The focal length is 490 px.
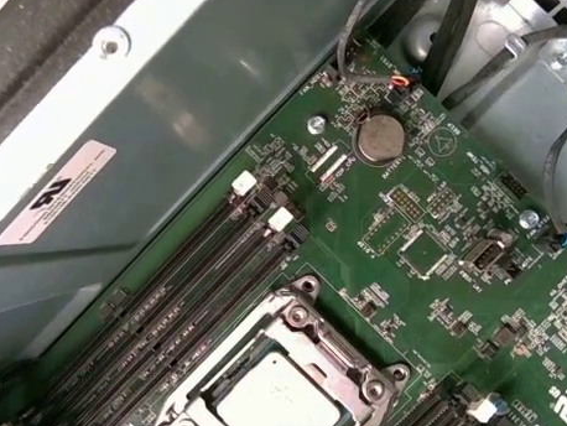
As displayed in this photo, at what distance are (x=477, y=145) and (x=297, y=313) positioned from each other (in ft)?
0.350

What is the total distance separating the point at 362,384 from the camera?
208 mm

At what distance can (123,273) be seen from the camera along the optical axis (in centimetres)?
21.6

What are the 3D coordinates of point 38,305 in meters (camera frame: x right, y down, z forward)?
(-0.090, 0.034, 0.176)

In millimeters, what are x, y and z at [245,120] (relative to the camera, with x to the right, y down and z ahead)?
(-15, -37, 199)

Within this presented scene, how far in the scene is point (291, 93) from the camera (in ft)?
0.706

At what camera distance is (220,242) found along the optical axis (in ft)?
0.691

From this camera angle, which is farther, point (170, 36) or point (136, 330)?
point (136, 330)

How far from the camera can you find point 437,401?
0.207 m

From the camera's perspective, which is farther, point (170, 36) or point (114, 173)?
point (114, 173)

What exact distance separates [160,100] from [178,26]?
1.86 inches

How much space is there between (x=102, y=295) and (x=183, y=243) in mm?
44

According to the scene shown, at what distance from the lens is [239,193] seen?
7.87 inches

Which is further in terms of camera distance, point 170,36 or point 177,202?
point 177,202

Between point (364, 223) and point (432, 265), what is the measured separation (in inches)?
1.38

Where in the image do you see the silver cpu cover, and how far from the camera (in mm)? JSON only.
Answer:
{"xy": [339, 370], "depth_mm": 205}

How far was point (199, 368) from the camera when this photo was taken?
0.211 m

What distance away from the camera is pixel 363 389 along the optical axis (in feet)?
0.677
